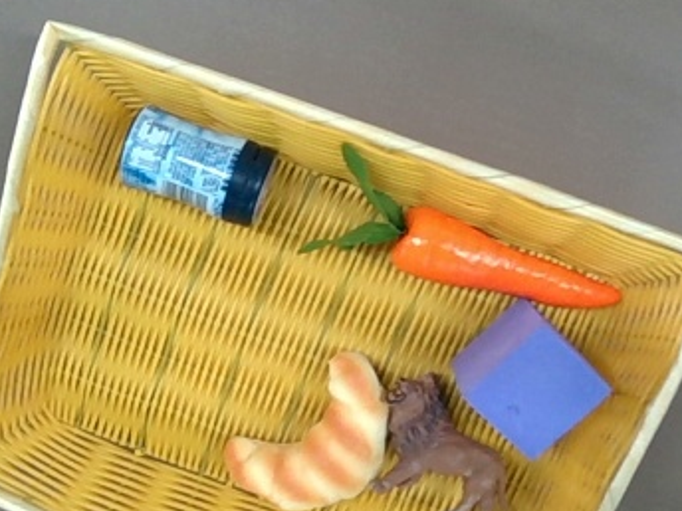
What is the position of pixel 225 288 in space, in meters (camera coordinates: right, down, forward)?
(-0.073, 0.021, 0.489)

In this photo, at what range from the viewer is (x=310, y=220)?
0.477m

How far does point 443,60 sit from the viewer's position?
1.508ft

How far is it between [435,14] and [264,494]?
31.0 centimetres

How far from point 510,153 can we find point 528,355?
126 mm

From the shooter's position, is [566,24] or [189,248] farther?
[189,248]

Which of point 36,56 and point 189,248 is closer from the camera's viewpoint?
point 36,56

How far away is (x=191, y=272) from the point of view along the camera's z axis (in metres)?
0.489

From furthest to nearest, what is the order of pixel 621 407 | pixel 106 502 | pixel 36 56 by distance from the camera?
pixel 106 502, pixel 621 407, pixel 36 56

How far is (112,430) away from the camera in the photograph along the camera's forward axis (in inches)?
20.17

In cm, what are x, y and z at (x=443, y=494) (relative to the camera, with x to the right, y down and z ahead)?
(6.7, 15.8, 49.6)

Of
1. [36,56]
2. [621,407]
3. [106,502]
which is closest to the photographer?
[36,56]

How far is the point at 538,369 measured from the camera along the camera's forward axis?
0.418 meters

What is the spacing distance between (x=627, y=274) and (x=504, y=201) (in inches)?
3.84

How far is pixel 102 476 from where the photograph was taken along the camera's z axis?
0.495m

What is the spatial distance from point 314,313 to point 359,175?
100 mm

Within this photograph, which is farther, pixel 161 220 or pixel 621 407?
pixel 161 220

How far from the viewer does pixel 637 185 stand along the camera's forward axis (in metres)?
0.463

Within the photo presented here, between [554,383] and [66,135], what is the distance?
0.307 metres

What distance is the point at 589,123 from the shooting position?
459 millimetres

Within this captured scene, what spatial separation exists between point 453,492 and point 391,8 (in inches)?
12.04

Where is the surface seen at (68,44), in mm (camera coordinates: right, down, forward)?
(-143, -111, 416)

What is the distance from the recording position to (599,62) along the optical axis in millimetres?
453
